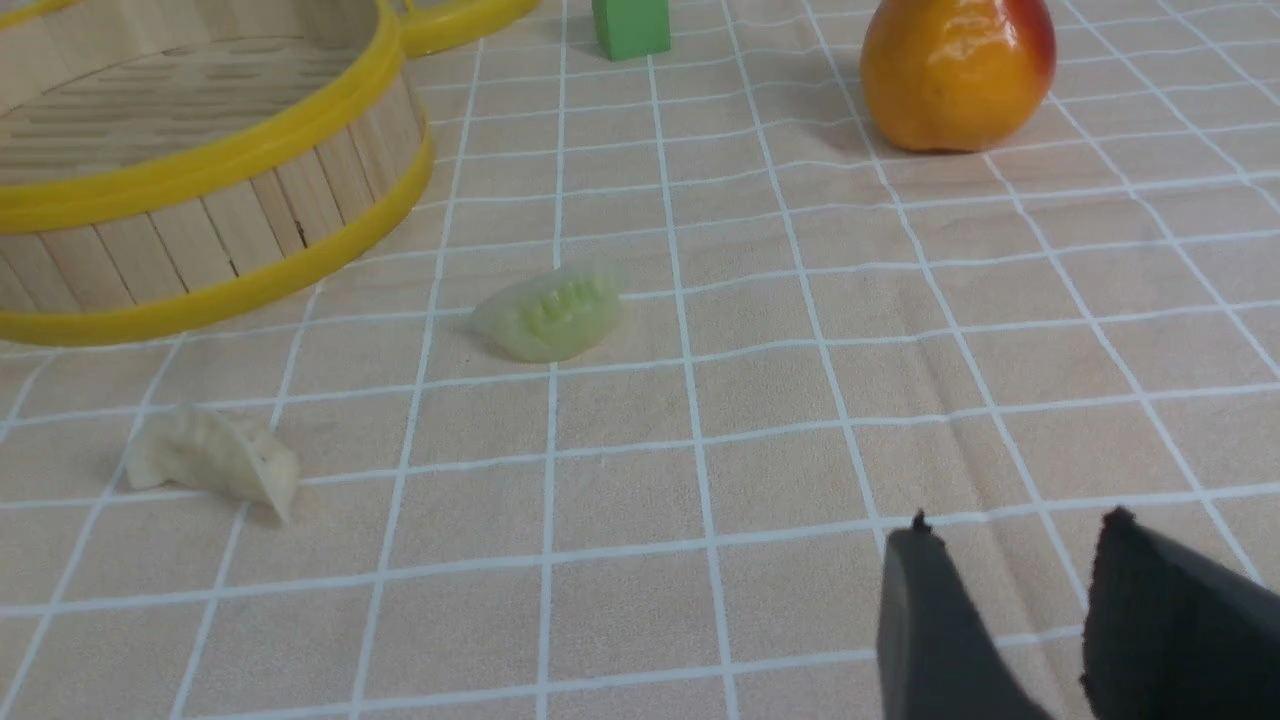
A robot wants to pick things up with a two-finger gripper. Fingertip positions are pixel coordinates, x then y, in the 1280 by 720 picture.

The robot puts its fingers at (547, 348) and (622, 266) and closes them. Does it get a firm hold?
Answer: No

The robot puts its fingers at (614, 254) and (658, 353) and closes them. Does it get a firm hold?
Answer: No

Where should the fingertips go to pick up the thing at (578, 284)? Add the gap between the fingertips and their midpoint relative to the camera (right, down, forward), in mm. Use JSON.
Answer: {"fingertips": [[541, 260], [581, 377]], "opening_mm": 75, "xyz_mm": [-38, -24, 345]}

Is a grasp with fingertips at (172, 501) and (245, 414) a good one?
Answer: Yes

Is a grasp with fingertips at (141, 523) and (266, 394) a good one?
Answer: Yes

